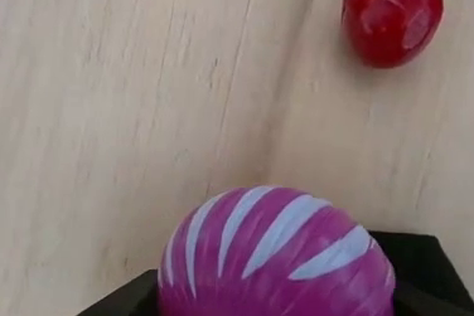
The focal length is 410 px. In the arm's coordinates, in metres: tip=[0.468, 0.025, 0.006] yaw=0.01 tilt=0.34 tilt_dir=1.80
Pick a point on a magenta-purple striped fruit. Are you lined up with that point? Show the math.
Magenta-purple striped fruit: pixel (277, 306)
Going straight down, the gripper lands at: (268, 286)
Gap right in the picture ≈ 0.001 m
Gap up in the picture ≈ 0.002 m
Picture right, in the arm's axes = (cos(yaw), sin(yaw)) = (cos(0.01), sin(0.01)) = (1.000, 0.010)
Picture up, in the arm's axes = (-sin(yaw), cos(yaw)) = (-0.010, 1.000)
Move = gap right × picture right + gap up × picture up = 0.001 × (1.000, 0.010) + 0.002 × (-0.010, 1.000) = (0.001, 0.002) m
Goal = tip + move = (0.468, 0.025) + (0.001, 0.002) = (0.469, 0.027) m
Distance to move = √(0.001² + 0.002²) = 0.002 m
Lined up (within 0.02 m)? 0.002 < 0.02, so yes
